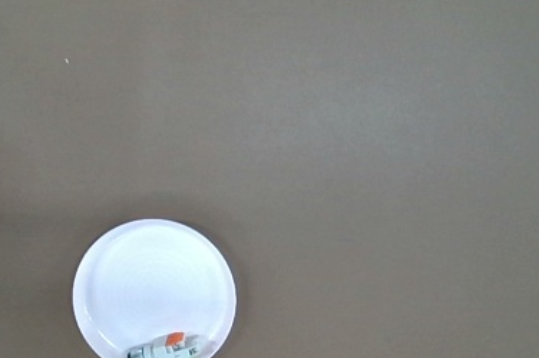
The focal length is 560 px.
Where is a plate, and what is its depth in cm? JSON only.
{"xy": [154, 279], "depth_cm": 63.5}
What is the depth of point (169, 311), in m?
0.640
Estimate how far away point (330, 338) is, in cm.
63.9
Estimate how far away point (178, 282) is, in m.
0.635
